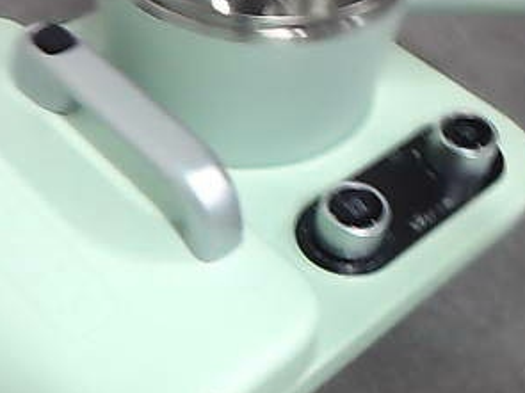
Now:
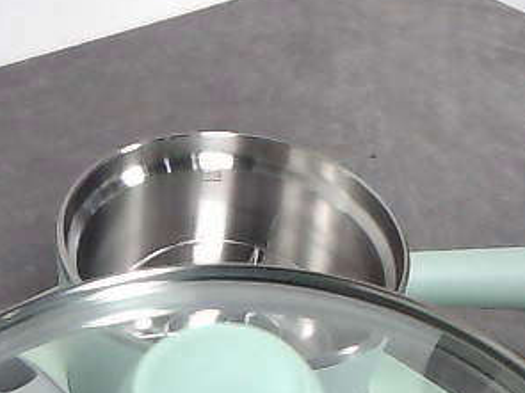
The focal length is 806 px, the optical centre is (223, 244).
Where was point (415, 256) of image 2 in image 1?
out of view
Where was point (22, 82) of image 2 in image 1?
out of view
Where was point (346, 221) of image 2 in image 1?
out of view
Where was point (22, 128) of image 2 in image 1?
out of view
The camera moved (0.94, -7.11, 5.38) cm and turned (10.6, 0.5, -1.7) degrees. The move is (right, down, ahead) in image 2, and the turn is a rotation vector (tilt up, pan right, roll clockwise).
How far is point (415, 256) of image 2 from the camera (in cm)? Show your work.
Same point in image 1: out of view, so can't triangulate
Estimated depth: about 39.6 cm
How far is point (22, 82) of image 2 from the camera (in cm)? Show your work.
Same point in image 1: out of view, so can't triangulate
Estimated depth: about 69.9 cm
